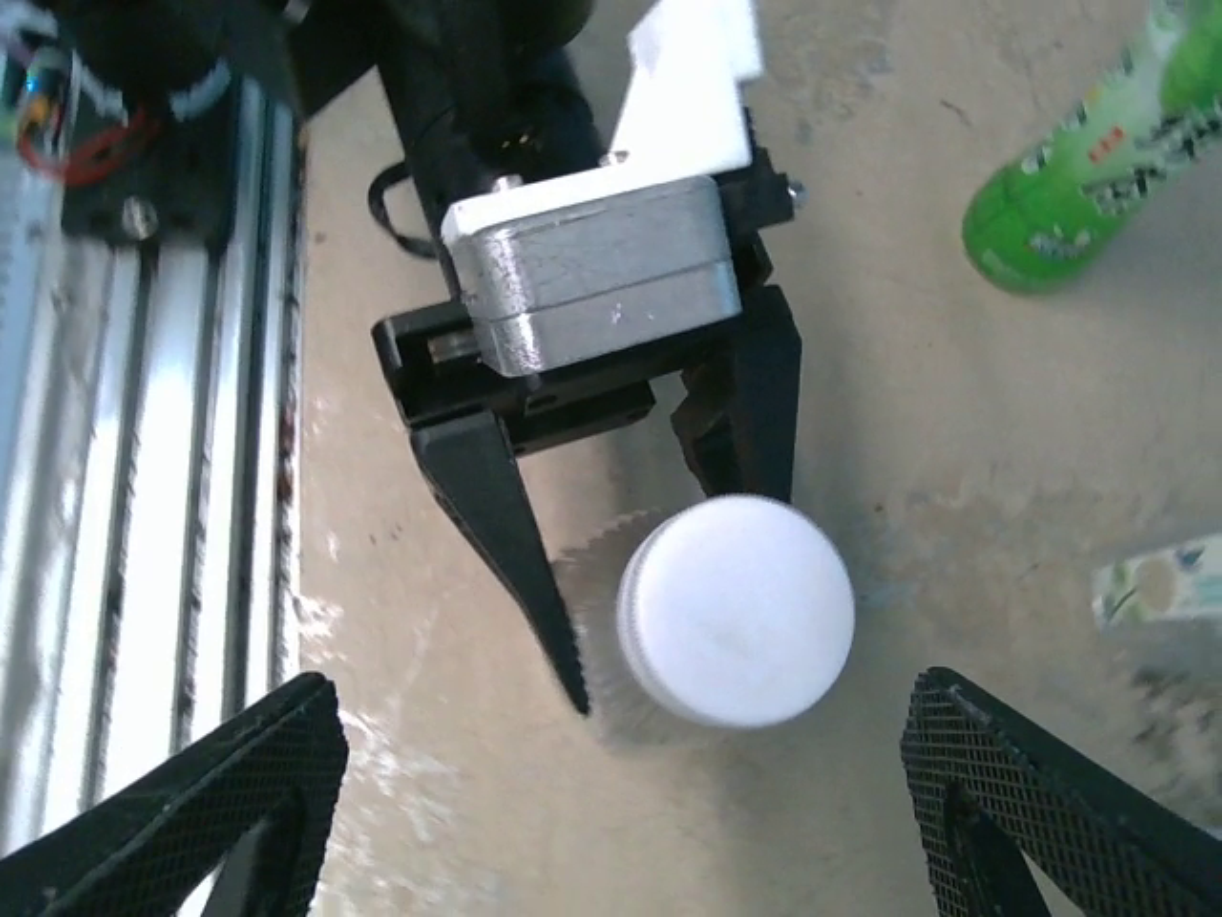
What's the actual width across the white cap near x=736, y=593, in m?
The estimated width of the white cap near x=736, y=593 is 0.040 meters.
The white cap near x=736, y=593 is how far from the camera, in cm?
From the lens, the white cap near x=736, y=593 is about 12.5 centimeters away.
